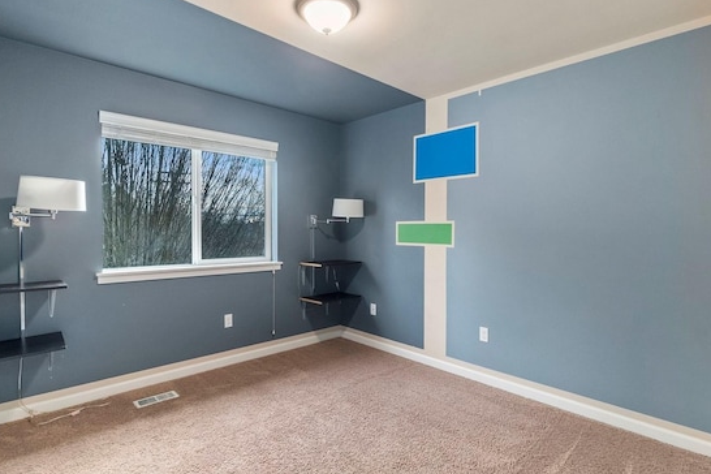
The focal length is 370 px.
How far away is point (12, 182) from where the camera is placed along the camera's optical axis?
2292mm

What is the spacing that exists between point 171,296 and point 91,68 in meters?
1.76

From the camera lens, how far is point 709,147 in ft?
7.09

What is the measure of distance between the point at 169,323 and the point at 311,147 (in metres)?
2.21

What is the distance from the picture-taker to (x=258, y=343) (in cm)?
356

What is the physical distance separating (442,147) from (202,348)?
9.00ft

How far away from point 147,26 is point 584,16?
2.47m

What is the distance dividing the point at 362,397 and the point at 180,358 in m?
1.55

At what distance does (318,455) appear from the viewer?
2039 millimetres

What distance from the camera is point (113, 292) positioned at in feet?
8.86

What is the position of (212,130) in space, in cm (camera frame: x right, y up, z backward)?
(-124, 92, -320)

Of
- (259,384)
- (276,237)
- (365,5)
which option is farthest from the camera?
(276,237)

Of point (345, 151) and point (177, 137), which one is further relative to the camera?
point (345, 151)

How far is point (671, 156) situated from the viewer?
227 centimetres

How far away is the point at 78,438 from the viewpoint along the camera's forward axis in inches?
83.5

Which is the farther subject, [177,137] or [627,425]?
[177,137]

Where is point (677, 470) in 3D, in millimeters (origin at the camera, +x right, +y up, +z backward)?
(1675, -1218, -2007)

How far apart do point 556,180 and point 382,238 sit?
170cm

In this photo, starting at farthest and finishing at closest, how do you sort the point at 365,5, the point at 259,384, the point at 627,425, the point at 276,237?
the point at 276,237
the point at 259,384
the point at 627,425
the point at 365,5

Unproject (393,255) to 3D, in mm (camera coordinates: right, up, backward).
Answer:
(383, -192, -3795)

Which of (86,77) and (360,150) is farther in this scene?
(360,150)

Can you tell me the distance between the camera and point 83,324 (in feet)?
8.41

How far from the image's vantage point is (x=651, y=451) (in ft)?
7.14
